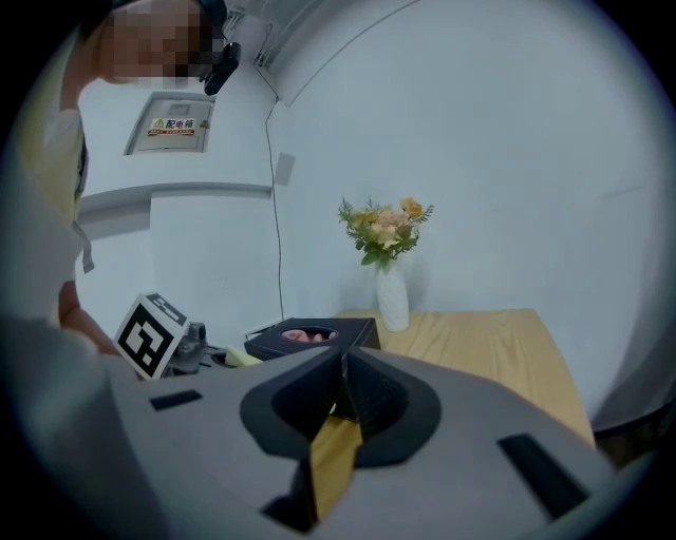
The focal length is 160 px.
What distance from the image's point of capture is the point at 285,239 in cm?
94.5

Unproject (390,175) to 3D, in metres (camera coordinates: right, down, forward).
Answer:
(0.169, -0.330, 0.503)

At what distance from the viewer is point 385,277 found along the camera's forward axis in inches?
13.93

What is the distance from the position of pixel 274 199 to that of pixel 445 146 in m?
0.885

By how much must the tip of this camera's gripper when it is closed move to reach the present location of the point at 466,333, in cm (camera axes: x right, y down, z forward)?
(26.3, 8.1, 16.0)

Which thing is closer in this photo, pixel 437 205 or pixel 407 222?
pixel 407 222

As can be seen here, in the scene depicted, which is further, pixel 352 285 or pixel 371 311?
pixel 352 285

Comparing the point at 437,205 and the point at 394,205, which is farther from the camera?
the point at 394,205

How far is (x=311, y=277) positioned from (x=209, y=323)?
57.5 cm

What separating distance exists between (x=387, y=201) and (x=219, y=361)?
60.5 centimetres

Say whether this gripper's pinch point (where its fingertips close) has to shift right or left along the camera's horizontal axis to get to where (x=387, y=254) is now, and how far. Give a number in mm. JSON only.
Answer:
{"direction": "right", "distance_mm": 104}

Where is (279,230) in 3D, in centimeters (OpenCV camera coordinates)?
(-38.3, -23.5, 92.0)

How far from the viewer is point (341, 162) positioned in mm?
630

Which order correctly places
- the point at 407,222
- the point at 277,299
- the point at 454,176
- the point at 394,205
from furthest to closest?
the point at 277,299
the point at 394,205
the point at 454,176
the point at 407,222

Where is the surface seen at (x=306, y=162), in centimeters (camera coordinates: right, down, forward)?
(-19.8, -59.5, 78.6)

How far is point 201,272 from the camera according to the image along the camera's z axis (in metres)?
0.610

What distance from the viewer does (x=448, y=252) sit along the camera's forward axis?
421mm

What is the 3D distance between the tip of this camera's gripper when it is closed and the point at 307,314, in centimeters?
91.8

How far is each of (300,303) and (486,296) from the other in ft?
3.110

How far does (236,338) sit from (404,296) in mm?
813

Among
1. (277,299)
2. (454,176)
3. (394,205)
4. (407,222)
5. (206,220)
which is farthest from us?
(277,299)

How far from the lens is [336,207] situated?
69.1cm

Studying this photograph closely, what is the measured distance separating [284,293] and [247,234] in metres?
0.401

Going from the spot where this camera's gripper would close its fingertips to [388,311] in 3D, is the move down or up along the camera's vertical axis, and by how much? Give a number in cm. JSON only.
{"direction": "down", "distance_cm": 4.8}

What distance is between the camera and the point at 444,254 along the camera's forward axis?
0.431 meters

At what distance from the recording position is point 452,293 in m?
0.427

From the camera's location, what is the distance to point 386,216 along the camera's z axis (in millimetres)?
326
